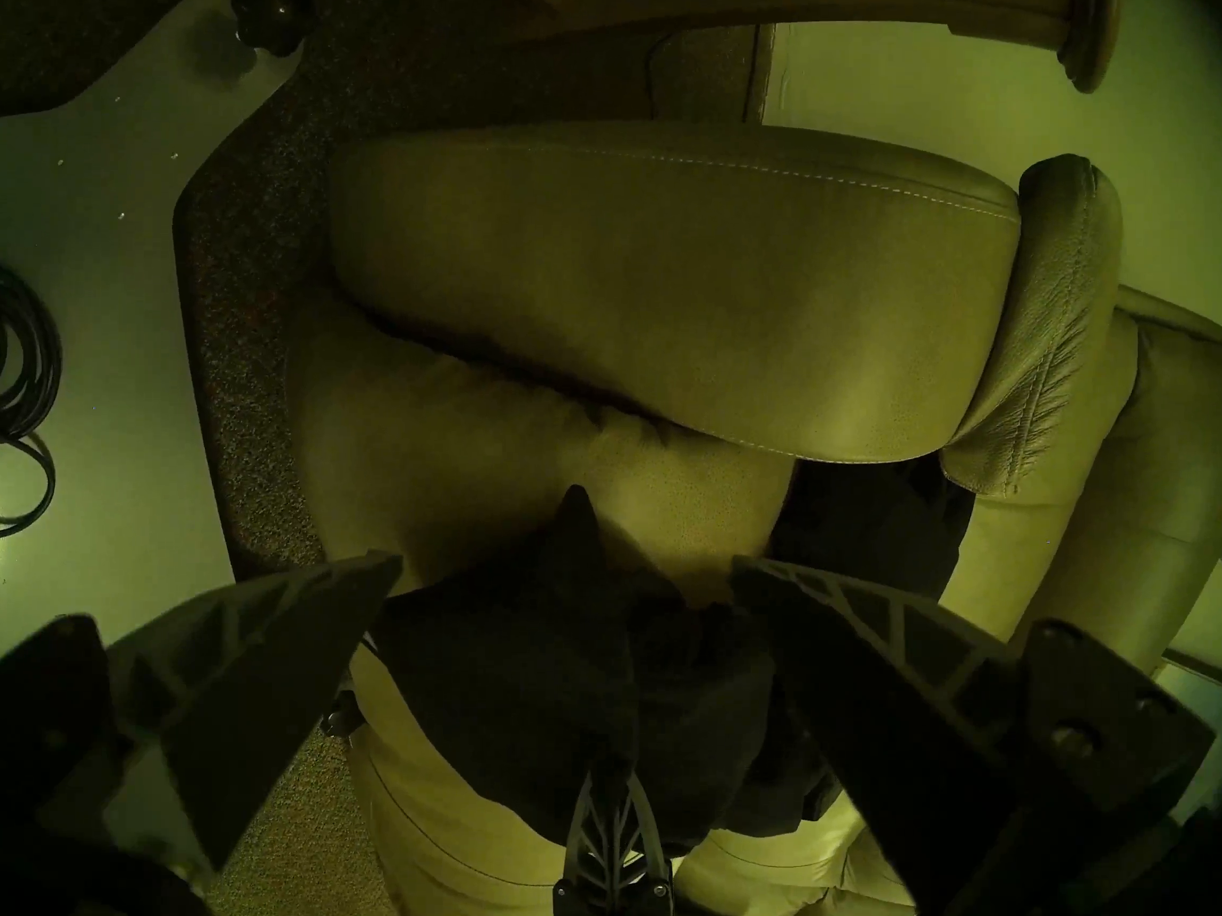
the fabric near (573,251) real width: 13.0 centimetres.
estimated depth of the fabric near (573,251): 26.0 centimetres.
